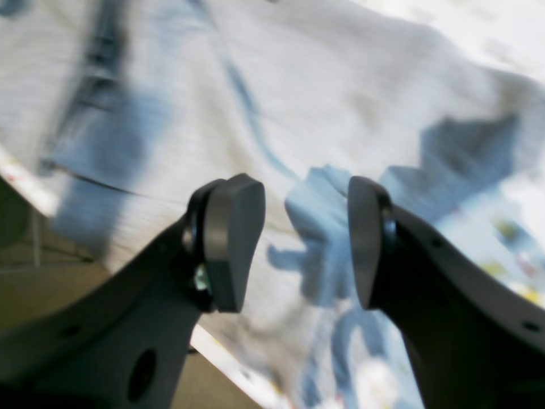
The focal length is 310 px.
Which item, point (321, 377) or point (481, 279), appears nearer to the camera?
point (481, 279)

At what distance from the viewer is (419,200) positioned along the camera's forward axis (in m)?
0.200

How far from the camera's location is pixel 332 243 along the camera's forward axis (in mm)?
206

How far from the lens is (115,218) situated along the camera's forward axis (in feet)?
0.823

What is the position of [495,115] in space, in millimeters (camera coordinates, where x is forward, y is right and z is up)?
(188, 142, 57)

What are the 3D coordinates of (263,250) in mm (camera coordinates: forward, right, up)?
(221, -6, -32)

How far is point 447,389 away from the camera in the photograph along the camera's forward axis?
64 millimetres

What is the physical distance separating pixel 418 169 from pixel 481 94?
6.1 centimetres

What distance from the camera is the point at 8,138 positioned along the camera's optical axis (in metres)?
0.276

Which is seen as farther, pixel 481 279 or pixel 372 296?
pixel 372 296

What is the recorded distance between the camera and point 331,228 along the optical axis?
20.5 cm

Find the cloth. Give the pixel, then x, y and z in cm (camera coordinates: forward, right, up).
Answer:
(328,86), at (21.5, 3.9, 8.2)

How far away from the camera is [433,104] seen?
0.197 meters

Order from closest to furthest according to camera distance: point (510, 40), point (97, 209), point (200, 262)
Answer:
point (200, 262)
point (510, 40)
point (97, 209)

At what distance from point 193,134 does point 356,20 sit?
5.54 inches

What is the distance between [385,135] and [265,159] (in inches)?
3.30

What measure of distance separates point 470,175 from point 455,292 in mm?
166

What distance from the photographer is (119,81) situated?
250mm
